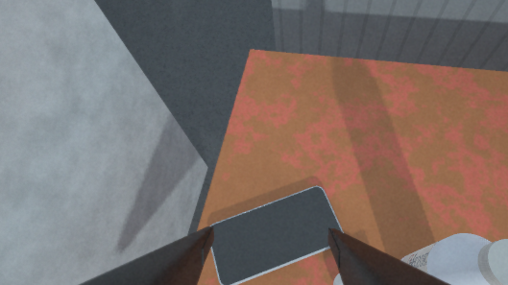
What's the distance between the gripper's fingertips and the bottle? [centimetres] Just the number. 14.8
Is pixel (417, 227) less than 50cm away from the gripper tips or not? Yes
Report the distance the phone lies ahead of the fingertips along the gripper's heading. [centimetres] Just the number. 20.9
How far is pixel (17, 100) from the end of the gripper fingers? [centimetres] Just the number. 41.9
the move, not forward, that aims the claw at the phone? [centimetres] right: 0.1, then down: 9.4
